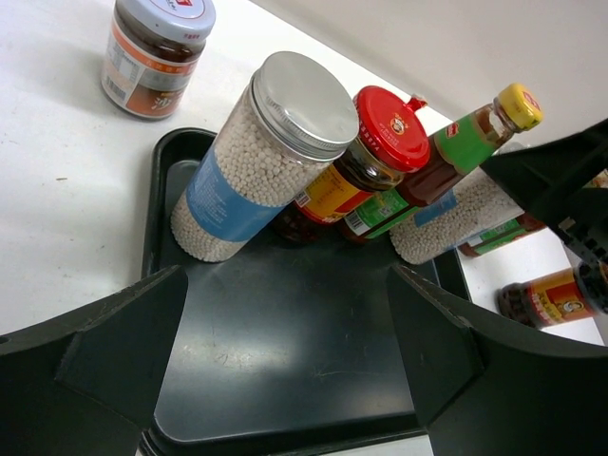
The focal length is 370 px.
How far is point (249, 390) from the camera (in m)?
0.254
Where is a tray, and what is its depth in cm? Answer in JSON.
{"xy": [286, 363], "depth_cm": 27.8}
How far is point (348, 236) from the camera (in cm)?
36.3
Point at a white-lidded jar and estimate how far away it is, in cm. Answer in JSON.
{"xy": [292, 123], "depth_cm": 16.3}
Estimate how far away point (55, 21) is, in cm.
29.6
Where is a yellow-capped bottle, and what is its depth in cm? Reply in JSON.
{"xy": [461, 146], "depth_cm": 27.0}
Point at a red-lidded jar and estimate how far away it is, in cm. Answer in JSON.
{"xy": [389, 149], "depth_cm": 22.7}
